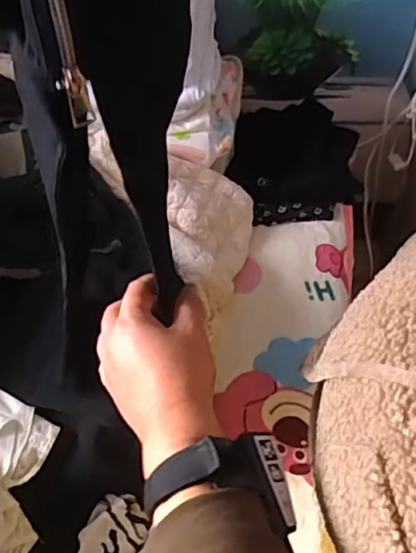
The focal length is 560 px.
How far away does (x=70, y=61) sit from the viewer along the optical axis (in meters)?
0.251

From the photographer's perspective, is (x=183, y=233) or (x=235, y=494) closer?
(x=235, y=494)

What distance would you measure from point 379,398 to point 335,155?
90.0cm

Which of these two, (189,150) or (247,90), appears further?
(247,90)

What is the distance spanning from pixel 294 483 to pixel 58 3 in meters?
0.741

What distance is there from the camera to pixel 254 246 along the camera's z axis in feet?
3.481

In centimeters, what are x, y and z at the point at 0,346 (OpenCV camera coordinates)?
(-29.4, 10.0, 78.8)

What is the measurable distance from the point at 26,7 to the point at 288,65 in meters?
1.052

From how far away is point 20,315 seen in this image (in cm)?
81.7

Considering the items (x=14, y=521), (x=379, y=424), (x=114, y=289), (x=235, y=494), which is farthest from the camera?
(x=114, y=289)

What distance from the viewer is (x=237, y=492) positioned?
0.321m

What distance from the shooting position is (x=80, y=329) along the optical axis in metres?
0.765

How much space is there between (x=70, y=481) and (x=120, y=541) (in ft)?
0.338

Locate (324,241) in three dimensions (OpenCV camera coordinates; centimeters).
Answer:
(22.1, -6.6, 106.7)

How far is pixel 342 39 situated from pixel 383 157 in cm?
29.1

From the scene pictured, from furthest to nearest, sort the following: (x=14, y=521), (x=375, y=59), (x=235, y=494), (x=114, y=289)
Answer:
(x=375, y=59), (x=114, y=289), (x=14, y=521), (x=235, y=494)

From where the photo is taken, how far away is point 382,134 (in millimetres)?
1260

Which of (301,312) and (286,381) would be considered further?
(301,312)

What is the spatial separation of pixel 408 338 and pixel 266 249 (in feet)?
2.575

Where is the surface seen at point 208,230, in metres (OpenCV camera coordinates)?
(0.001, -0.083, 1.008)

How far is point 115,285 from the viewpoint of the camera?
2.848ft

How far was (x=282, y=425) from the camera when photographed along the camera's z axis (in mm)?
864

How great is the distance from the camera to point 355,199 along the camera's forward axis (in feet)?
3.534
